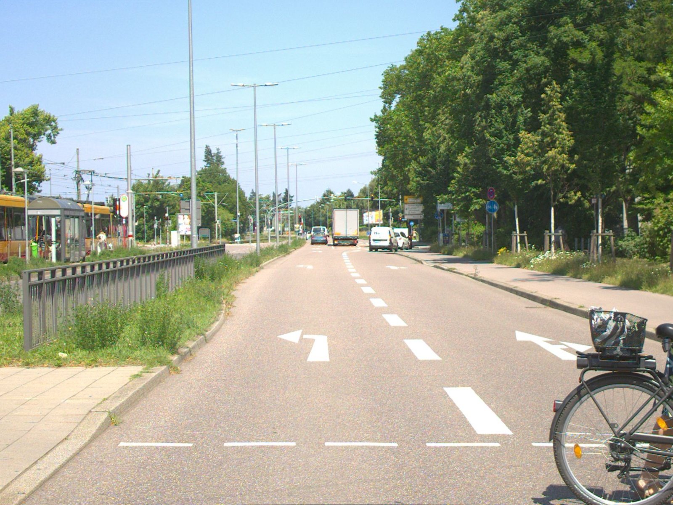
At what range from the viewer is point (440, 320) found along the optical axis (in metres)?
23.8

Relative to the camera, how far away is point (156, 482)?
28.2 ft

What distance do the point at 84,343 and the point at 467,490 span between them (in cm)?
796

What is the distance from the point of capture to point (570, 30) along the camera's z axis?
191ft

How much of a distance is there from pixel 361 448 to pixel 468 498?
73.2 inches

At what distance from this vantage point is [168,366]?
48.0 ft

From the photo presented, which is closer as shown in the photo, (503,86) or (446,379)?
(446,379)

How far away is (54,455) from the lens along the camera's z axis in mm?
9312

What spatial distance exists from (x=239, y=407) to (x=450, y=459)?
10.1ft

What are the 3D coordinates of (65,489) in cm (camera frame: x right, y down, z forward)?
(-156, 136, 832)

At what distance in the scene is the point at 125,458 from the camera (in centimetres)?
945

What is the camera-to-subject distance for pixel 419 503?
7.95 metres

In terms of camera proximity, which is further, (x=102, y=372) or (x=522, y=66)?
(x=522, y=66)

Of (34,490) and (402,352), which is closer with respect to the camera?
(34,490)

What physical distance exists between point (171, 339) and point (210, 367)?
55 centimetres

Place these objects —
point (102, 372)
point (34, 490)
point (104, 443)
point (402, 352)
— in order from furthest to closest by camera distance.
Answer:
point (402, 352) → point (102, 372) → point (104, 443) → point (34, 490)

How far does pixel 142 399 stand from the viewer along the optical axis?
12.0 m

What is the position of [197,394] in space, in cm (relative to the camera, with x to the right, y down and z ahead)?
(-126, 128, 1306)

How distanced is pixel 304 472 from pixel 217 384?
5053 millimetres

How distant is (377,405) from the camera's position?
1233 centimetres

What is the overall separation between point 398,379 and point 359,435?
3.99 metres

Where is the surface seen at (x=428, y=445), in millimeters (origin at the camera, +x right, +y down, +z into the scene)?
(649, 1344, 10122)

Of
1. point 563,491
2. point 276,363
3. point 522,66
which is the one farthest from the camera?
point 522,66
